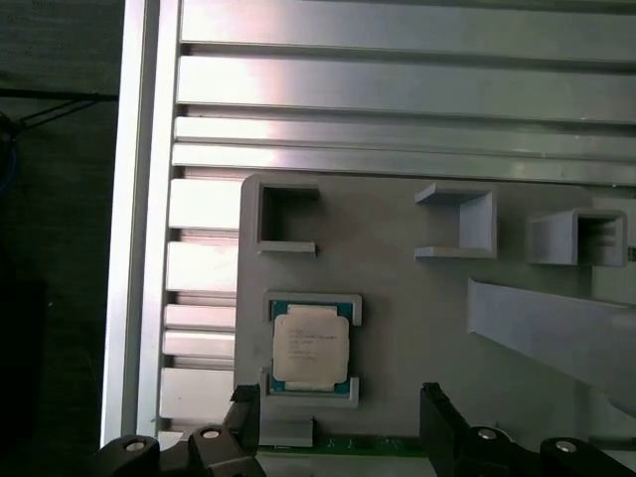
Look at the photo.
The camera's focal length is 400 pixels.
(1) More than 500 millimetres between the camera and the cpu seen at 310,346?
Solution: No.
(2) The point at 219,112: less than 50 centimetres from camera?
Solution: Yes.
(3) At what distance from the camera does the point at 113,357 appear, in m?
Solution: 0.247 metres.
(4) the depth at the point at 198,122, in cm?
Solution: 25.2 centimetres.
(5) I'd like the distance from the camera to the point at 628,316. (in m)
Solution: 0.110 metres.
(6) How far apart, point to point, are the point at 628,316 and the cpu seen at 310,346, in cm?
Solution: 15.1 centimetres.
